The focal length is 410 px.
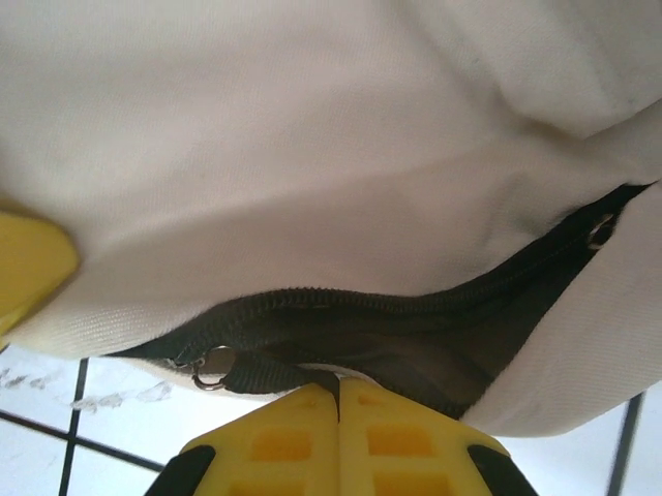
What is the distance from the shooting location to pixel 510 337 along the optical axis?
106mm

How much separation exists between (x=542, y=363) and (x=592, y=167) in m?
0.055

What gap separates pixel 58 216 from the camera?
14.2 cm

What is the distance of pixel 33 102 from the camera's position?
0.459 ft

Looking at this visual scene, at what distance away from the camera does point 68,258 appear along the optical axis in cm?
12.2

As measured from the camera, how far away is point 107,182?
134 mm

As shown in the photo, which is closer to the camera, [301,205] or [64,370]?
[301,205]

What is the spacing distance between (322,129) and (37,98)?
102 millimetres

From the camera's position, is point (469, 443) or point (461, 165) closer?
point (469, 443)

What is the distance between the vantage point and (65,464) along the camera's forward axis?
0.560 ft

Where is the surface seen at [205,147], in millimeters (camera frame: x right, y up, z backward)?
(-39, 33, -127)

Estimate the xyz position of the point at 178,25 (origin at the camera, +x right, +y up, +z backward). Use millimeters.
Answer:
(-47, 70, -125)

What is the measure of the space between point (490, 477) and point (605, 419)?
103mm

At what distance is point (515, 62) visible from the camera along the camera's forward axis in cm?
10.2

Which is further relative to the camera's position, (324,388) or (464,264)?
(464,264)

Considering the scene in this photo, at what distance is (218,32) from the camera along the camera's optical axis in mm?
122

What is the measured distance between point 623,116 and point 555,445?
0.103m
